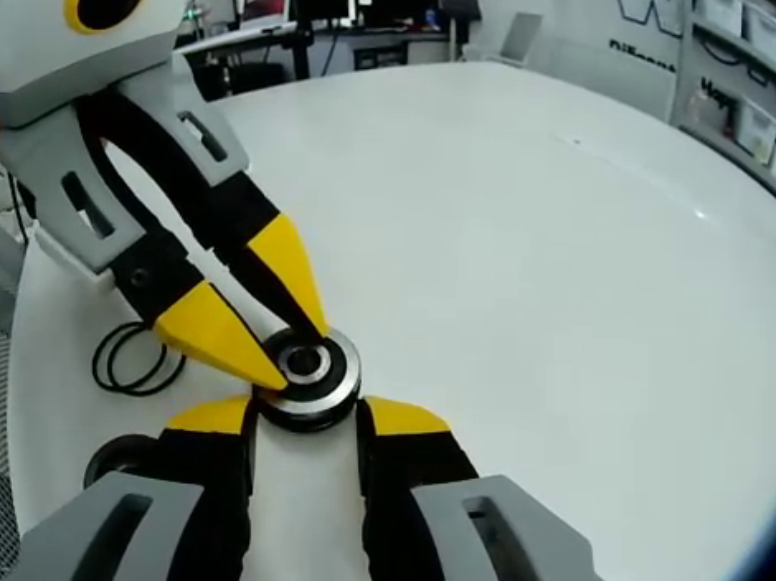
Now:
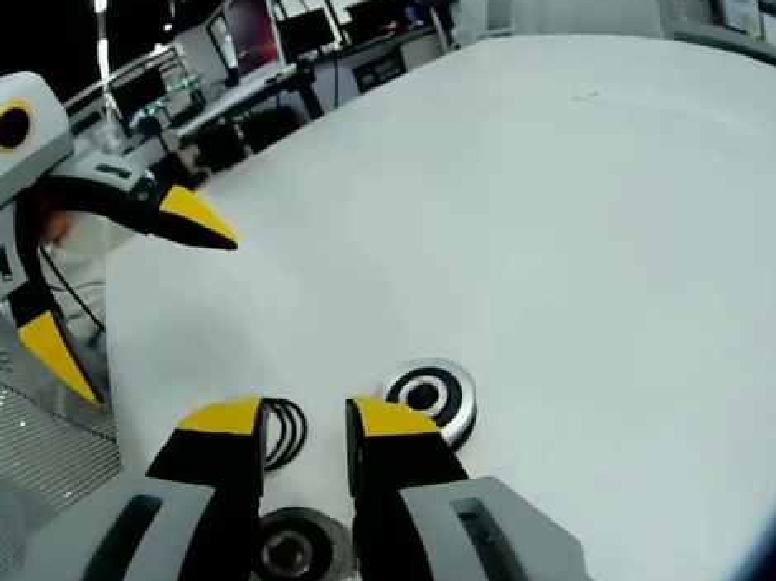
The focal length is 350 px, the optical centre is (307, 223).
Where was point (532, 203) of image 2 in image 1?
[478, 217]
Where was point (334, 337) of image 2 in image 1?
hidden
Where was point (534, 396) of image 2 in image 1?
[419, 403]
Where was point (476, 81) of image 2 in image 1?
[466, 94]
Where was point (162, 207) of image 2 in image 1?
moved
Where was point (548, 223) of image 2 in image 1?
[488, 241]
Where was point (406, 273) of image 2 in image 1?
[330, 243]
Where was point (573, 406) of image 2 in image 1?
[458, 427]
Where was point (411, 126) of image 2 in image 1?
[387, 113]
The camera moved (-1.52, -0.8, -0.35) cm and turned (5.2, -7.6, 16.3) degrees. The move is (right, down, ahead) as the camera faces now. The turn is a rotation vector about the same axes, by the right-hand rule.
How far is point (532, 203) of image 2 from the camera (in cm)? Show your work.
In image 1: (478, 217)
Lens distortion: too large to triangulate
Depth by eye ≈ 21.4 cm
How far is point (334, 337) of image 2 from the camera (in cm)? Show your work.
In image 1: hidden, so can't triangulate
Depth by eye ≈ 19.3 cm
